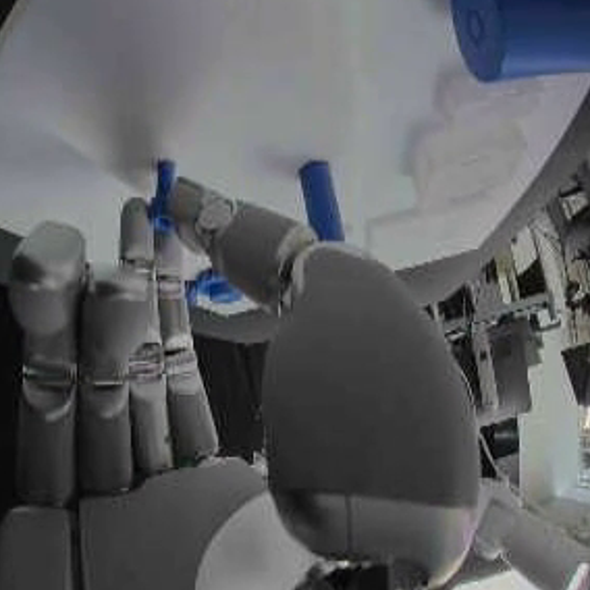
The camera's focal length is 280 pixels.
Prompt: Compute the depth of pixel (111, 61) in camera coordinates. [cm] Tell me briefly.
Response: 6.8 centimetres, roughly.

Prompt: What depth does the camera see the blue peg at (318, 200) at in cm? Tell me briefly.
Response: Estimated at 13.1 centimetres.

Prompt: What depth does the camera see pixel (140, 77) at in cm? Answer in a sentence.
Response: The camera is 7.8 centimetres from pixel (140, 77).

Prompt: What is the distance between the camera and pixel (125, 190) in cm? Tell me briefly.
Response: Depth: 12.7 centimetres.

Prompt: Looking at this photo, what's the depth of pixel (111, 239) in cm? Tell me briefly.
Response: 16.5 centimetres.

Prompt: Relative to the camera, is pixel (258, 173) farther off than pixel (235, 15)?
Response: yes

Prompt: What's the depth of pixel (3, 77) in this frame in cm? Tell me briefly.
Response: Somewhere near 4.8 centimetres.

